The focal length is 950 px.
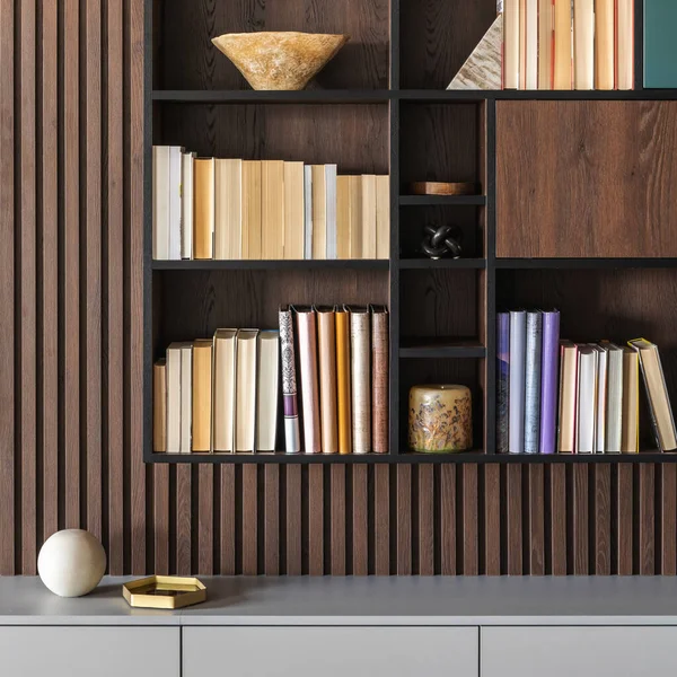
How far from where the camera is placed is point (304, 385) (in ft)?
7.29

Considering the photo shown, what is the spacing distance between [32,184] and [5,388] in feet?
1.64

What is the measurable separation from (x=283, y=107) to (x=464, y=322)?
70 cm

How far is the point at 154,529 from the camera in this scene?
2.35 metres

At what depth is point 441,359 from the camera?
239cm

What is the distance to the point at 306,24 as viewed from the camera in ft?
7.72

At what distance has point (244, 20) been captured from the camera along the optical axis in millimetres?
2355

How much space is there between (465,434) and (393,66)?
0.87 meters

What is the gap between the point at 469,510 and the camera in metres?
2.36

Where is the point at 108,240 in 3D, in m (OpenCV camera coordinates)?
(-0.56, -0.24, 2.31)

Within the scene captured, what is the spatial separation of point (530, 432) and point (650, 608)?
1.51 ft

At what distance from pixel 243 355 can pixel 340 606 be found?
612mm

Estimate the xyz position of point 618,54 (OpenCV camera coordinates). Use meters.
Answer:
(0.64, -0.65, 2.17)

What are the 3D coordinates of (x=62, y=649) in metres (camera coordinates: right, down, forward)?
(-0.59, 0.67, 2.04)

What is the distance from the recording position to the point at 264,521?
7.75ft

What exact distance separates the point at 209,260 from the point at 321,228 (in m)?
0.27

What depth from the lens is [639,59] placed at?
7.03 feet

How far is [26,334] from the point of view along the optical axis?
2.31 meters
